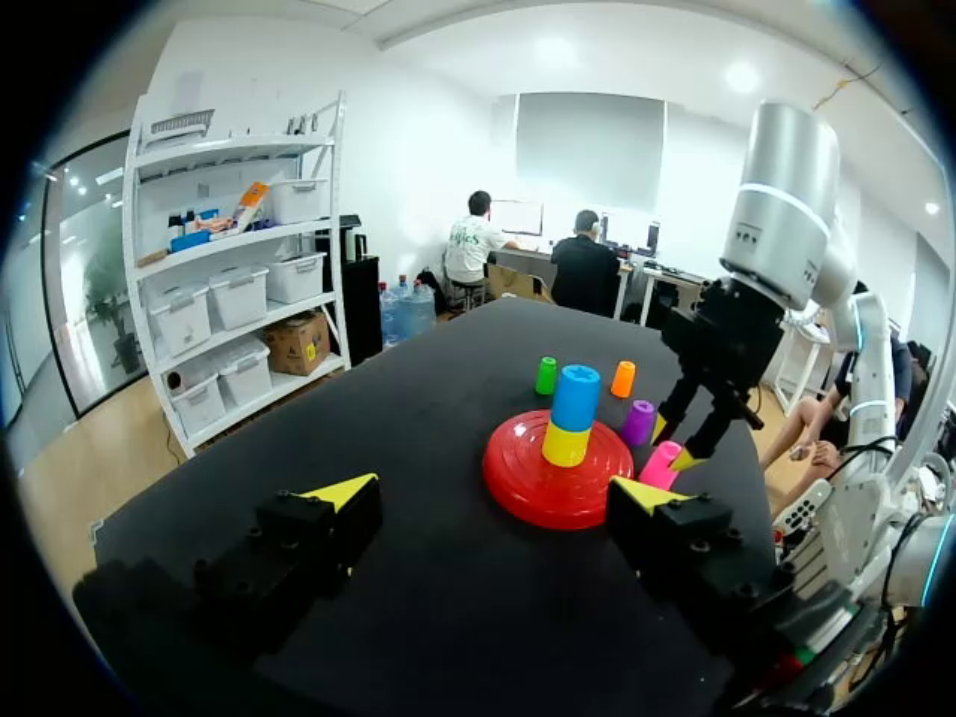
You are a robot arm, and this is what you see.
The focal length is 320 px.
Q: Confirm or deny: the blue cylinder @ <578, 384> is wider than 9 cm.
A: No.
Q: So how far is the pink cylinder @ <655, 474> from the purple cylinder @ <638, 426>? Give it in cm.
A: 9.1 cm.
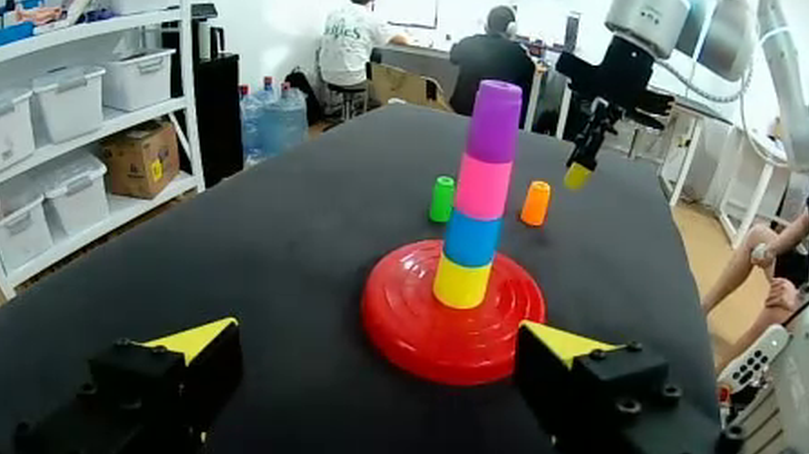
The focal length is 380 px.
Q: Confirm or deny: the purple cylinder @ <494, 131> is wider than 1.4 cm.
A: Yes.
Q: So how far is the yellow cylinder @ <461, 286> from the pink cylinder @ <481, 187>? Give it in cm.
A: 9.2 cm.
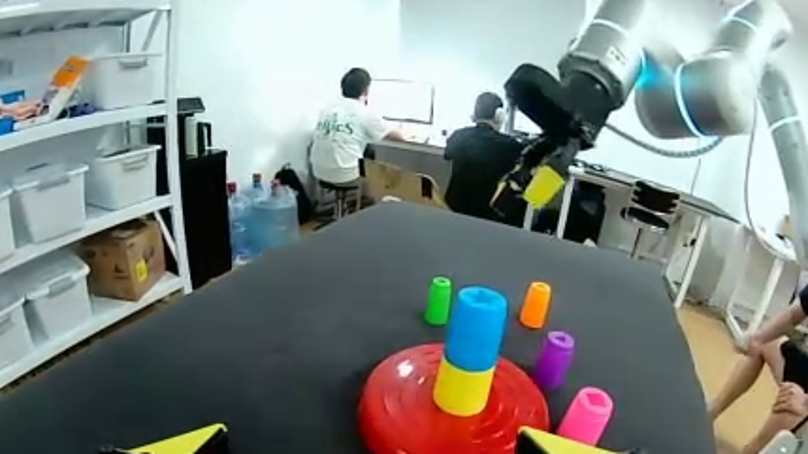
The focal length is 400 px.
Q: So how far is the purple cylinder @ <554, 358> from the blue cylinder @ <479, 308>? Give it in cm.
A: 15.1 cm.
